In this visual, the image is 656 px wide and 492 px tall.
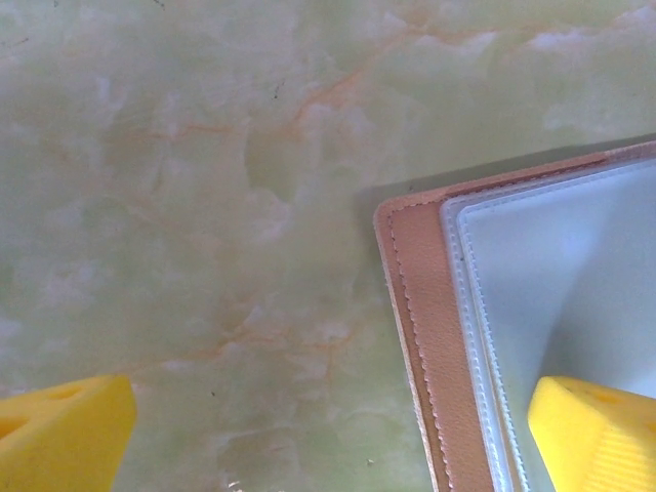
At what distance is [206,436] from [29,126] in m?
0.097

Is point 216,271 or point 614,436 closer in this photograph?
point 614,436

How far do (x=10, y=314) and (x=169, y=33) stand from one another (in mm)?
88

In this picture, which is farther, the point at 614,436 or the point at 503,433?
the point at 503,433

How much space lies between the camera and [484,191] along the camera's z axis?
0.321 feet

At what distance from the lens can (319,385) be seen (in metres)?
0.104

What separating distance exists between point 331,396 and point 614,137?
0.101m

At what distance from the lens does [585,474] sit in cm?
7.6

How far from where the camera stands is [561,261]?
9.2 centimetres

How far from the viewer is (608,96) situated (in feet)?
0.348

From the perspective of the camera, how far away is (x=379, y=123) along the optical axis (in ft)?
0.353

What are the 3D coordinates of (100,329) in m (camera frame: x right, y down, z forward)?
(-0.060, 0.022, 0.106)

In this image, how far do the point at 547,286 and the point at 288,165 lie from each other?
7.0 cm

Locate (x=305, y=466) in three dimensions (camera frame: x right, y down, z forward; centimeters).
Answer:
(-0.6, 5.7, 10.2)

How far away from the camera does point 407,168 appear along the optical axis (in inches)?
4.19

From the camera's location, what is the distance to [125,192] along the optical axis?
108 millimetres

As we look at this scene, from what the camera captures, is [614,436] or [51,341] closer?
[614,436]

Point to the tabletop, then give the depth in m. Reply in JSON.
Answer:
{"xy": [206, 205], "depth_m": 0.107}
